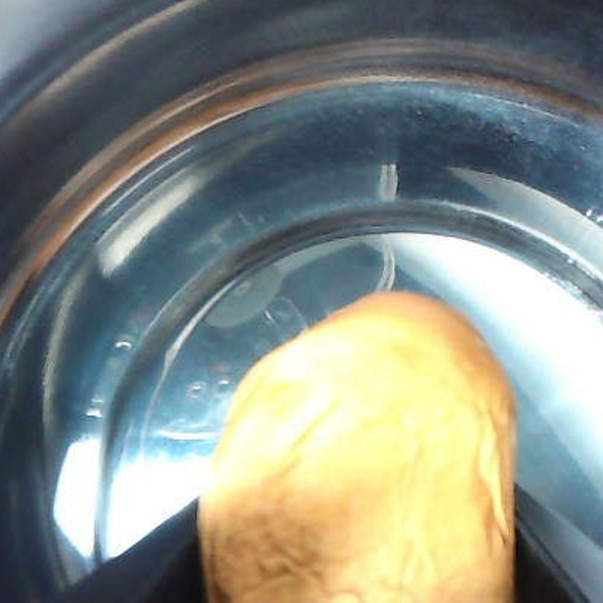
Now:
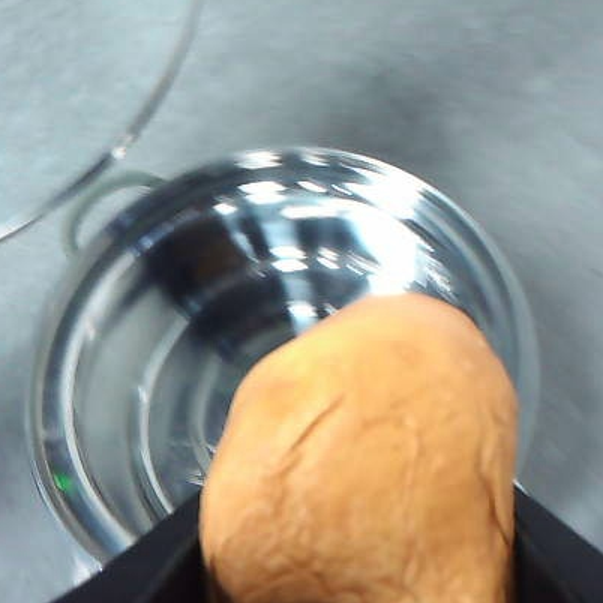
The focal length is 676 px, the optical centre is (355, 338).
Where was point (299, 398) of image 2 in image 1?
moved
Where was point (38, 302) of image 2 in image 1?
out of view
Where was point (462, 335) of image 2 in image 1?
moved
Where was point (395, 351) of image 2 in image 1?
moved
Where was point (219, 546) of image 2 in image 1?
moved
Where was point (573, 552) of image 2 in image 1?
on the gripper
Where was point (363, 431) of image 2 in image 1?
moved
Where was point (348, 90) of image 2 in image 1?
out of view
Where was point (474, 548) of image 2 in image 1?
moved
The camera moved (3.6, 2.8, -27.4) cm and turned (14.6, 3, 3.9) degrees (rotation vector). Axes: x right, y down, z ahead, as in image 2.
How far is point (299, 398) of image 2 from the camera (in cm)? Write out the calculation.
Same point in image 1: it moved, so can't triangulate
Estimated depth ≈ 9.9 cm
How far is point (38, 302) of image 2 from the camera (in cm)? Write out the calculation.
Same point in image 1: out of view, so can't triangulate
Estimated depth ≈ 49.2 cm
